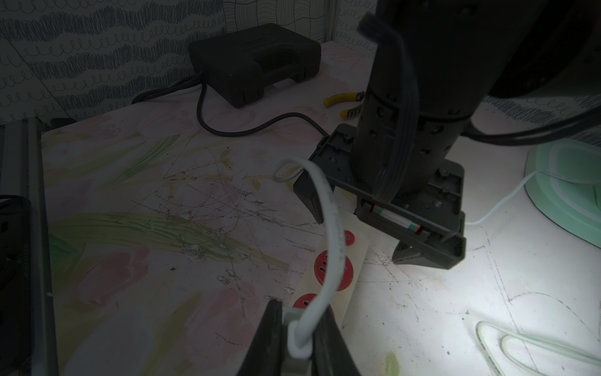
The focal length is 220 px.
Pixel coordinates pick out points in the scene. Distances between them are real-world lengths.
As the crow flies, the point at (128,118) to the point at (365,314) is 0.480 m.
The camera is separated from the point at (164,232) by 0.259 m.
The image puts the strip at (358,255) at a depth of 0.253 m.
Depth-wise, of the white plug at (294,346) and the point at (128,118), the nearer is the white plug at (294,346).
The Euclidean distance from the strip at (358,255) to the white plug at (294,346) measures 0.196 m.
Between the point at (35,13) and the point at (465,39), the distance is 0.556 m.
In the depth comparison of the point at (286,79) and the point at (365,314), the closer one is the point at (365,314).
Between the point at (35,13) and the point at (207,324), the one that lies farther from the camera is the point at (35,13).
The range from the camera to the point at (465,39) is 0.087 m.
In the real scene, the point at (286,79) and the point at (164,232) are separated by 0.397 m, point to point.
